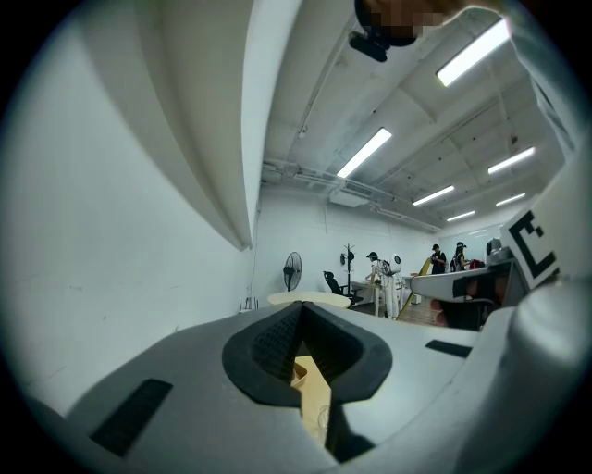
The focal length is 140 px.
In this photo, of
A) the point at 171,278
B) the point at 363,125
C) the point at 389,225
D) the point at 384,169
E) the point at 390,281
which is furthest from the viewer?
the point at 389,225

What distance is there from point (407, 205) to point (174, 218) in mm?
6108

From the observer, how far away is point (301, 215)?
11.674ft

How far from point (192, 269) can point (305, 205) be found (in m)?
3.388

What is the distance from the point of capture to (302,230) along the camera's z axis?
3.476 metres

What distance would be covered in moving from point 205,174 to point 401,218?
228.95 inches

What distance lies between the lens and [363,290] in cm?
317.6

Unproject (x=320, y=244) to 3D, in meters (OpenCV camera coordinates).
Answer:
(0.599, 0.216, 3.503)

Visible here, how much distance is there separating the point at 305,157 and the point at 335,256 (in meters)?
2.454

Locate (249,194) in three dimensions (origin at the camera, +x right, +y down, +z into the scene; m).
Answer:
(-0.300, -0.262, 0.835)

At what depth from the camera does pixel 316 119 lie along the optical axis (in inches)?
67.86

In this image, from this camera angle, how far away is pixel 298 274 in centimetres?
300.8

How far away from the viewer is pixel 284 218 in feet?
11.234

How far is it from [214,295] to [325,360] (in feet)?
3.092

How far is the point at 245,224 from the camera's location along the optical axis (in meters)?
1.197

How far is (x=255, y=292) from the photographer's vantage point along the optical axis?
2.879 metres

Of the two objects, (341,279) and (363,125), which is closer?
(363,125)

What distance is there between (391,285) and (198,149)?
342.9cm

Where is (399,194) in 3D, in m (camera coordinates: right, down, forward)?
(3.306, -1.346, 3.834)

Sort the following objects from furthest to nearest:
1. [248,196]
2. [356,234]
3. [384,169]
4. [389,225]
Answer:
[389,225] → [356,234] → [384,169] → [248,196]

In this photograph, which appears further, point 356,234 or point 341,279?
point 356,234

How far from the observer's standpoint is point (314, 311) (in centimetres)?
9.3
